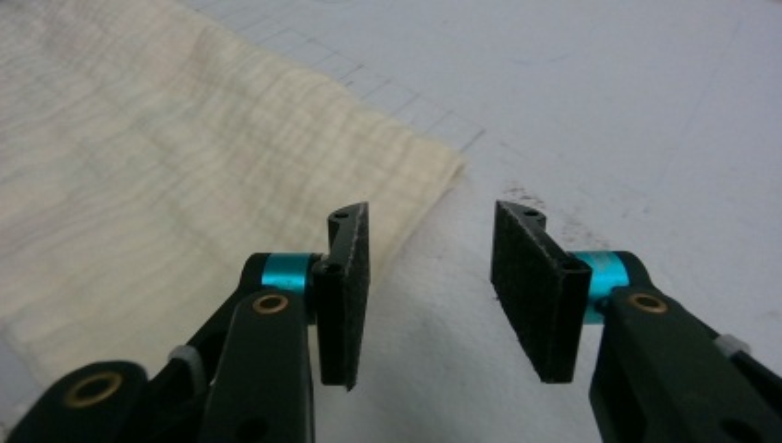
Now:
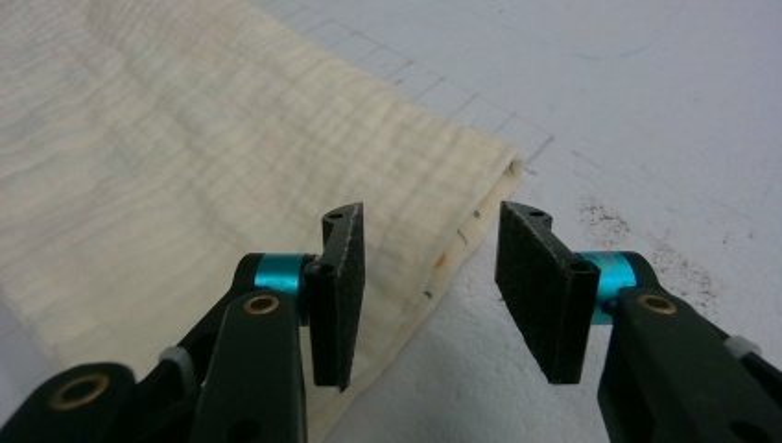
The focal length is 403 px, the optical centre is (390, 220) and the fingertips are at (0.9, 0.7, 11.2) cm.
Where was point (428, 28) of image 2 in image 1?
[378, 36]
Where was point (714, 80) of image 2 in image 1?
[627, 82]
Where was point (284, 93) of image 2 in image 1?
[250, 112]
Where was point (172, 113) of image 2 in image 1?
[147, 134]
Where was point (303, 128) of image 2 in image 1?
[268, 142]
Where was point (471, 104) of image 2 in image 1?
[413, 102]
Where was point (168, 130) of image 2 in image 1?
[143, 148]
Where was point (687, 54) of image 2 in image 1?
[605, 60]
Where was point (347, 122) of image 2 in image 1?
[308, 134]
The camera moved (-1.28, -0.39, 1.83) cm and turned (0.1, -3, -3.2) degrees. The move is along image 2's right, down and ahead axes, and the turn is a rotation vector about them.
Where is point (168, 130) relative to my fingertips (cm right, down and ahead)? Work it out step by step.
Match in image 1: (143, 148)
Lens distortion: small
Without the rotation = (143, 148) rotated by (-0.1, 3, 3.2) degrees = (175, 138)
Shift in y = 138 - 130 = 8 px, too small to triangulate
Depth by eye: about 16.6 cm
Right of the camera = (x - centre x) * depth / focal length = (168 - 390) * 16.6 / 403 = -9.1 cm
Down from the camera = (y - centre y) * depth / focal length = (130 - 220) * 16.6 / 403 = -3.7 cm
From the fingertips = (right, down, depth) - fingertips = (-9.1, -3.7, 16.6) - (0.9, 0.7, 11.2) = (-10.0, -4.4, 5.4) cm
Between the fingers? no
